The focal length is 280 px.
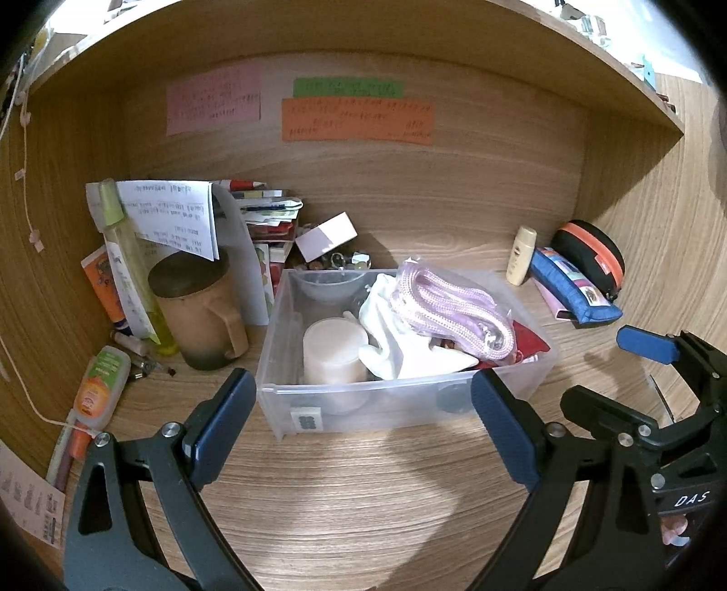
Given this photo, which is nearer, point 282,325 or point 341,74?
point 282,325

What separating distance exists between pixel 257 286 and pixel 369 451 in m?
0.217

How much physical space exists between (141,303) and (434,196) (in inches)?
16.12

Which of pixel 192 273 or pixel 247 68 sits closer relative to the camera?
pixel 192 273

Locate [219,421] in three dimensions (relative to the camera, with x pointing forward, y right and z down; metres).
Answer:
(0.074, -0.046, 0.040)

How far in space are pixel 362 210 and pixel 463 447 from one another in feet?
1.071

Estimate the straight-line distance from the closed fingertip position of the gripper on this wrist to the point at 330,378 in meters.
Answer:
0.087

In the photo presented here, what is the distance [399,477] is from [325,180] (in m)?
0.358

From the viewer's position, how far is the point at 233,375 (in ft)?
0.317

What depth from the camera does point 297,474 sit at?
187 millimetres

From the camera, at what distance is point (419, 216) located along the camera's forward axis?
405 mm

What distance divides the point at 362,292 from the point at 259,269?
0.401ft

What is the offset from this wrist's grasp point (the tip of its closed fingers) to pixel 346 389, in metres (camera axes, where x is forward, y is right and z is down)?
(0.047, -0.011, 0.028)

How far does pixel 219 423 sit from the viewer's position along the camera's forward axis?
74 mm

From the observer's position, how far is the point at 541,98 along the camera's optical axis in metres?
0.297

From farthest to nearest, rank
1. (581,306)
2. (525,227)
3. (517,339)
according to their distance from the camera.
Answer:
(525,227), (581,306), (517,339)

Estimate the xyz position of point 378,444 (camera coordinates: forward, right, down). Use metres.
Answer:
(0.214, 0.013, 0.128)

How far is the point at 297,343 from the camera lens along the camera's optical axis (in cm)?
30.4

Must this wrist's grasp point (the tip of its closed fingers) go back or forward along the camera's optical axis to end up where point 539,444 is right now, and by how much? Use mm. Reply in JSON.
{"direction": "back", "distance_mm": 71}

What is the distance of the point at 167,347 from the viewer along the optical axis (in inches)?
10.77

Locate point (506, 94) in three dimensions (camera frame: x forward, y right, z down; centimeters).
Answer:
(29.8, 21.6, -30.0)

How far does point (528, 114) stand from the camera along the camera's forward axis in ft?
1.032

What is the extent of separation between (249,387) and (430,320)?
0.480ft

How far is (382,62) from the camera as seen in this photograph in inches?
10.69

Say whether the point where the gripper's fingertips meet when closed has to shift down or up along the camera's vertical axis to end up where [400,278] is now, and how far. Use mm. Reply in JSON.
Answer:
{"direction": "up", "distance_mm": 48}

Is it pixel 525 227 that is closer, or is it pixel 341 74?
pixel 341 74

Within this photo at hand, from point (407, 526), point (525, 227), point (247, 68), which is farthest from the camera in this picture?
point (525, 227)
